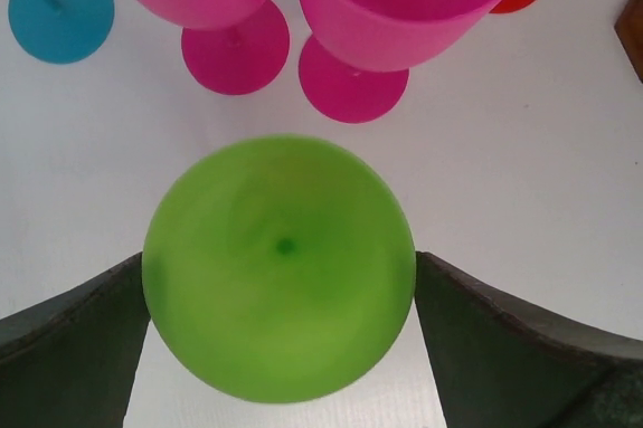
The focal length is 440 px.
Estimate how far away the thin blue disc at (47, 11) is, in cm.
31.3
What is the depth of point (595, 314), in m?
0.291
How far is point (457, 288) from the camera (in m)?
0.111
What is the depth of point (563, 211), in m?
0.294
